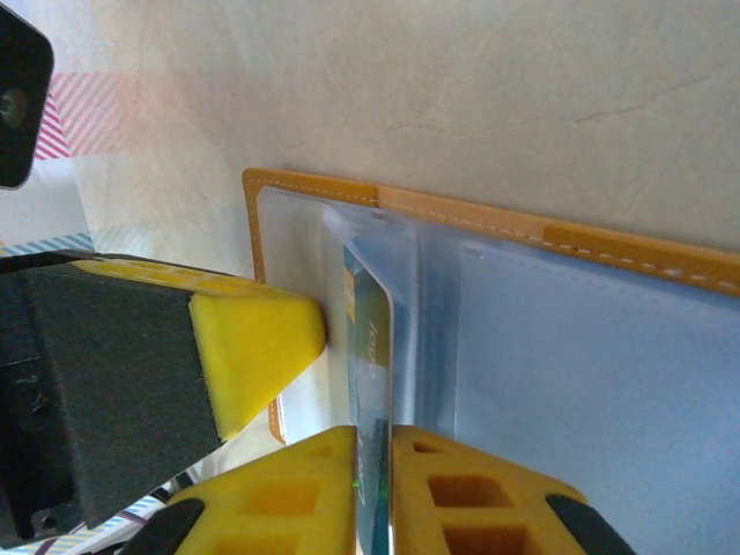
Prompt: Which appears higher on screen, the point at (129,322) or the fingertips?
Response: The point at (129,322) is higher in the image.

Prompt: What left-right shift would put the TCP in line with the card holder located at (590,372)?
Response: Maybe 3.4 centimeters right.

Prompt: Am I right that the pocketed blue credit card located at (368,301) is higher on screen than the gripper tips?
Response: Yes.

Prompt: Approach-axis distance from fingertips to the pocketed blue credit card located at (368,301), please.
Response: 1.8 centimeters more.

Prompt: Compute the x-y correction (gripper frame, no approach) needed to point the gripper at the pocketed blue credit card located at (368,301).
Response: The gripper should go 0.1 centimeters left and 2.5 centimeters up.

